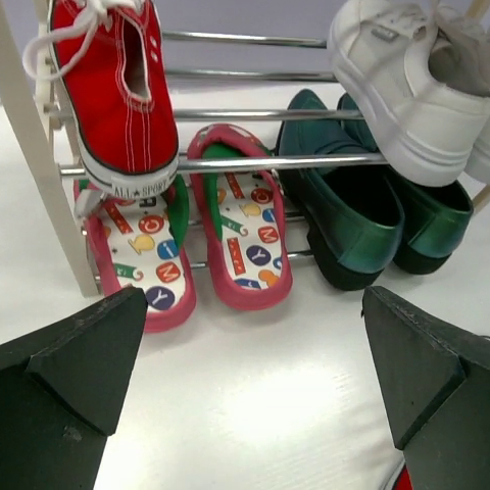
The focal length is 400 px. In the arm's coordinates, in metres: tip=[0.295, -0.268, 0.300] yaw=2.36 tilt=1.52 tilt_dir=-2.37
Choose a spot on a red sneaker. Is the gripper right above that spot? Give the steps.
Red sneaker: at (104, 41)
Where the gripper would land: (198, 441)
Gap right in the picture: about -0.100 m
Gap up in the picture: about 0.193 m
Picture right, in the arm's axes = (cos(yaw), sin(yaw)) = (cos(2.36), sin(2.36)) = (-0.710, 0.704)
Picture up, in the arm's axes = (-sin(yaw), cos(yaw)) = (-0.704, -0.710)
Move = gap right * picture right + gap up * picture up = -0.100 * (-0.710, 0.704) + 0.193 * (-0.704, -0.710) = (-0.065, -0.207) m
Target = tip + move = (0.295, -0.268) + (-0.065, -0.207) = (0.230, -0.475) m
Length of the move = sqrt((-0.065)^2 + (-0.207)^2) = 0.217 m
Lined up (within 0.02 m)? 0.217 >= 0.02, so no
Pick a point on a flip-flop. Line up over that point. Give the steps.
Flip-flop: at (136, 237)
Where the gripper would land: (198, 441)
Gap right in the picture: about -0.083 m
Gap up in the picture: about 0.171 m
Picture right, in the arm's axes = (cos(yaw), sin(yaw)) = (cos(2.36), sin(2.36)) = (-0.710, 0.704)
Picture up, in the arm's axes = (-sin(yaw), cos(yaw)) = (-0.704, -0.710)
Move = gap right * picture right + gap up * picture up = -0.083 * (-0.710, 0.704) + 0.171 * (-0.704, -0.710) = (-0.061, -0.180) m
Target = tip + move = (0.295, -0.268) + (-0.061, -0.180) = (0.234, -0.448) m
Length of the move = sqrt((-0.061)^2 + (-0.180)^2) = 0.190 m
Lined up before the move (within 0.02 m)? 0.190 >= 0.02, so no
